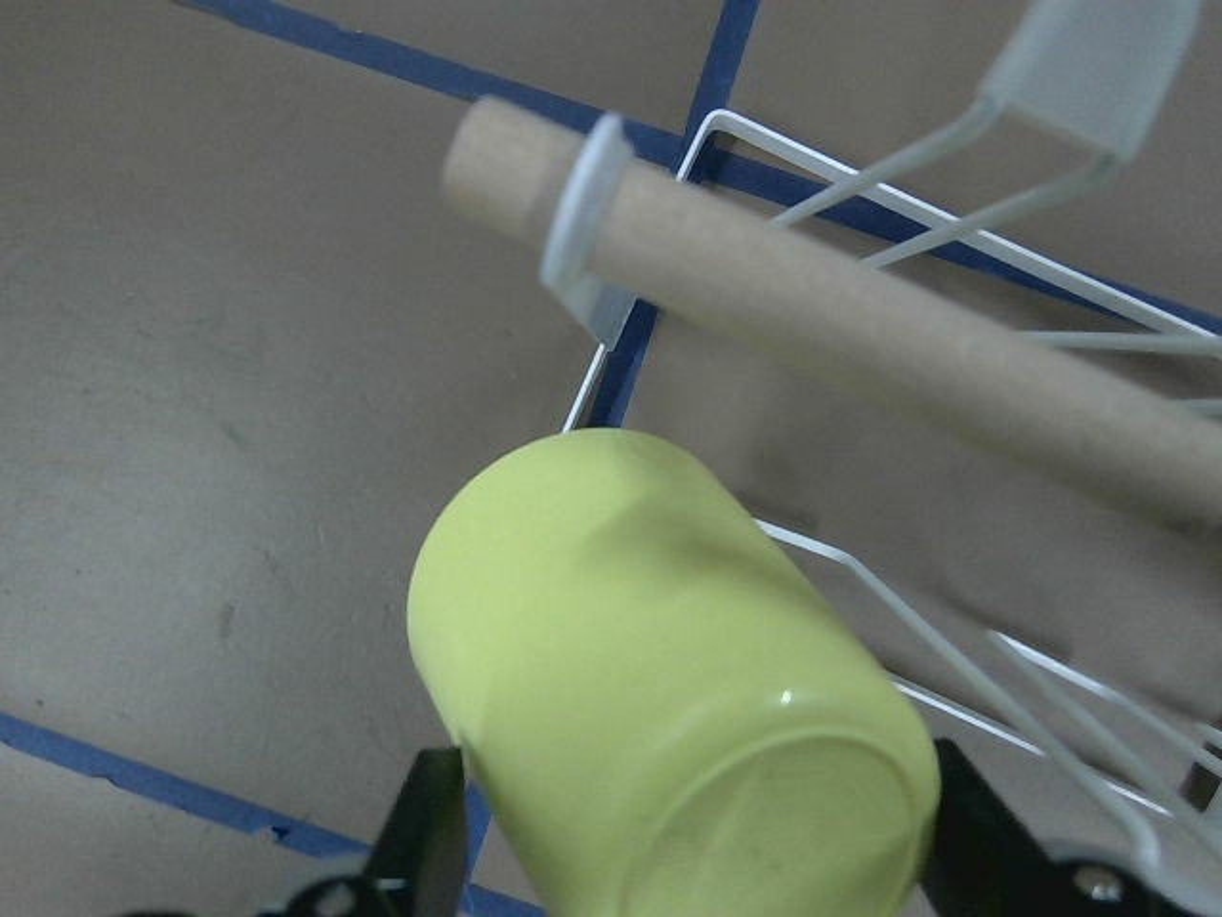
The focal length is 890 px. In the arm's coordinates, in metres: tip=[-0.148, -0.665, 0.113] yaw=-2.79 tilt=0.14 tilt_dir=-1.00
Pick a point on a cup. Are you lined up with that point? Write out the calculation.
Cup: pixel (650, 669)
Spot straight below the gripper: (680, 778)
Gap right in the image ≈ -0.005 m
Gap up in the image ≈ 0.028 m
Image right, in the arm's axes = (cos(yaw), sin(yaw)) = (cos(-2.79), sin(-2.79)) = (-0.939, -0.344)
Image up, in the arm's axes = (-sin(yaw), cos(yaw)) = (0.344, -0.939)
Move = gap right × image right + gap up × image up = -0.005 × (-0.939, -0.344) + 0.028 × (0.344, -0.939) = (0.014, -0.025) m
Target = tip + move = (-0.148, -0.665) + (0.014, -0.025) = (-0.134, -0.690) m
Distance to move = √(0.014² + (-0.025)²) = 0.029 m
Lined up (within 0.02 m)? 0.029 ≥ 0.02, so no
